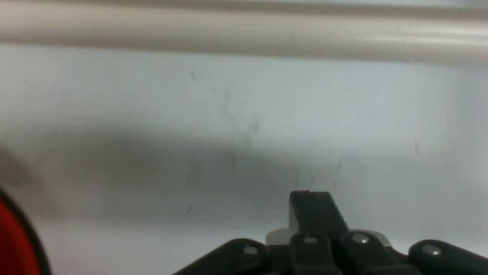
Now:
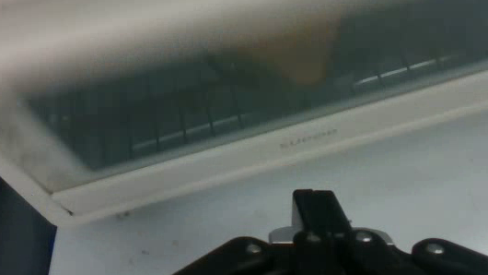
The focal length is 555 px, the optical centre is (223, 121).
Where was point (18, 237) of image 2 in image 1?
out of view
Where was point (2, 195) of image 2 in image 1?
out of view
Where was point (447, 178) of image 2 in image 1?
out of view
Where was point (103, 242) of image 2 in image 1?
out of view
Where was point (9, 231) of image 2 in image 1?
out of view
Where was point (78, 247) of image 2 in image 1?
out of view
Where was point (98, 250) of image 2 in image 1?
out of view
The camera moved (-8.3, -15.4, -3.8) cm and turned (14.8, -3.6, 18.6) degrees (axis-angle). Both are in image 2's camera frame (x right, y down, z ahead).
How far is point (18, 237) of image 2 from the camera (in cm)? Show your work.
In image 1: out of view, so can't triangulate
Estimated depth ≈ 71.6 cm
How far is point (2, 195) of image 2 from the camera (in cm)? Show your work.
In image 1: out of view, so can't triangulate
Estimated depth ≈ 76.2 cm
